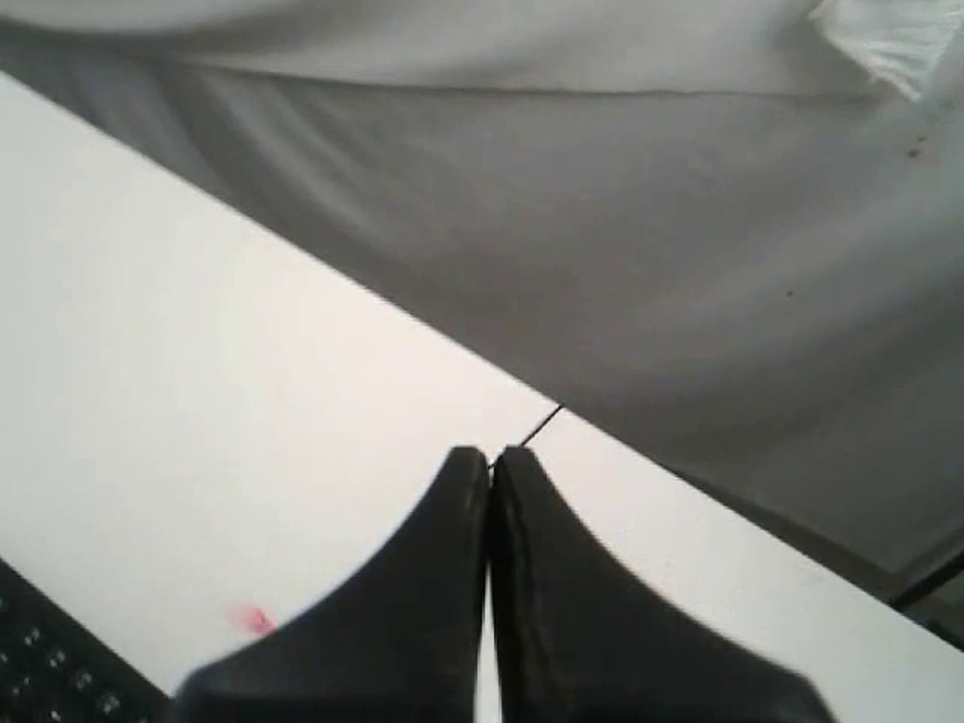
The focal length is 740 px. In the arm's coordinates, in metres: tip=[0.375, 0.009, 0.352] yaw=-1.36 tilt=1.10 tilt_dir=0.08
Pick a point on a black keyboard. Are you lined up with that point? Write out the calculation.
Black keyboard: pixel (62, 677)
Spot straight below the gripper: below the picture
Offset right in the picture ~ -0.131 m
Offset up in the picture ~ 0.070 m
Picture right, in the arm's axes = (cos(yaw), sin(yaw)) = (cos(-1.36), sin(-1.36)) = (0.209, -0.978)
Picture up, in the arm's axes = (-sin(yaw), cos(yaw)) = (0.978, 0.209)
Move = offset right * picture right + offset up * picture up = -0.131 * (0.209, -0.978) + 0.070 * (0.978, 0.209) = (0.041, 0.143) m
New position = tip + move = (0.375, 0.009) + (0.041, 0.143) = (0.416, 0.152) m
Length of the move = sqrt(0.041**2 + 0.143**2) = 0.149 m
Lined up (within 0.02 m)? 0.149 >= 0.02, so no
